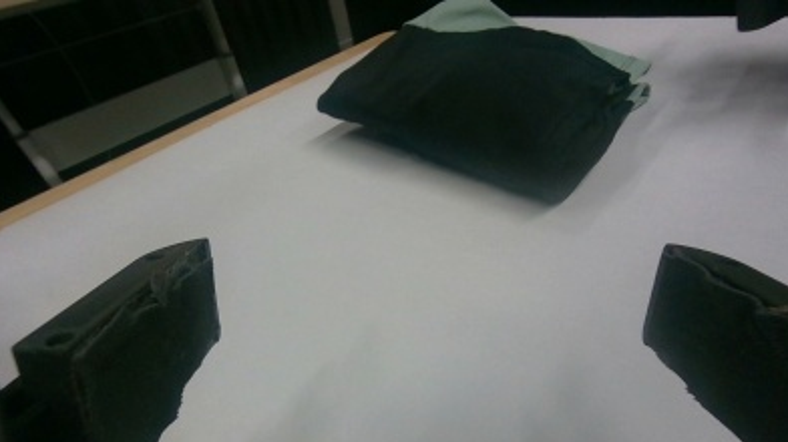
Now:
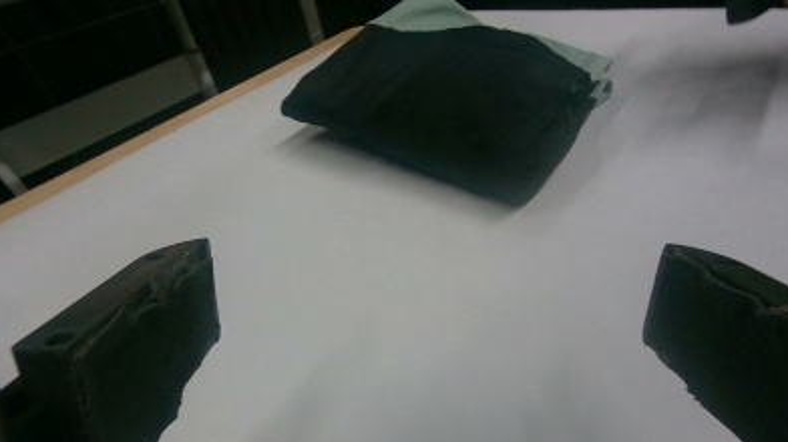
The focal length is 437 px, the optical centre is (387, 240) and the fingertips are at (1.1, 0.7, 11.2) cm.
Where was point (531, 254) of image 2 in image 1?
[565, 251]
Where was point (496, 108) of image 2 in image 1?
[534, 106]
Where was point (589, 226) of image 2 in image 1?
[625, 224]
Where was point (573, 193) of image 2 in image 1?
[609, 193]
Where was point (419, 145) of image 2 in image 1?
[453, 142]
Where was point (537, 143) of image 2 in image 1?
[575, 141]
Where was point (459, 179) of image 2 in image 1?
[493, 177]
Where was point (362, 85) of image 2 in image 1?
[399, 82]
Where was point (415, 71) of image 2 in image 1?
[452, 69]
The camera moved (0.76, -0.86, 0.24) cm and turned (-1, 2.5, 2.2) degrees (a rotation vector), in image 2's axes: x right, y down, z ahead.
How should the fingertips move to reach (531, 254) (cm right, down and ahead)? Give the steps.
In image 1: (565, 251)
Lens distortion: small
With the camera's turn undone = (565, 251) rotated by (1, -2.5, -2.2) degrees = (543, 237)
Shift in y = 237 − 254 = -17 px
Pixels from centre = 237 − 240 = -3 px
Depth = (focal length × move down − pixels from centre × move ahead) ÷ shift = (437 × (-0.86) − (-3) × 0.24) ÷ (-17) = (-375.82 − (-0.72)) ÷ (-17) = -375.1 ÷ (-17) = 22.1 cm
Right of the camera = (x − centre x) × depth ÷ focal length = (531 − 387) × 22.1 ÷ 437 = 7.3 cm
Down from the camera = (y − centre y) × depth ÷ focal length = (254 − 240) × 22.1 ÷ 437 = 0.7 cm
Offset = (right, down, depth) − fingertips = (7.3, 0.7, 22.1) − (1.1, 0.7, 11.2) = (6.2, 0.0, 10.9) cm
Between the fingers? no
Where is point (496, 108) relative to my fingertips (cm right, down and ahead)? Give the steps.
In image 1: (534, 106)
Lens distortion: small
With the camera's turn undone = (534, 106) rotated by (1, -2.5, -2.2) degrees = (509, 94)
Shift in y = 94 − 108 = -14 px
Pixels from centre = 94 − 240 = -146 px
Depth = (focal length × move down − pixels from centre × move ahead) ÷ shift = (437 × (-0.86) − (-146) × 0.24) ÷ (-14) = (-375.82 − (-35.04)) ÷ (-14) = -340.78 ÷ (-14) = 24.3 cm
Right of the camera = (x − centre x) × depth ÷ focal length = (496 − 387) × 24.3 ÷ 437 = 6.1 cm
Down from the camera = (y − centre y) × depth ÷ focal length = (108 − 240) × 24.3 ÷ 437 = -7.3 cm
Offset = (right, down, depth) − fingertips = (6.1, -7.3, 24.3) − (1.1, 0.7, 11.2) = (5.0, -8.0, 13.1) cm
Between the fingers? no
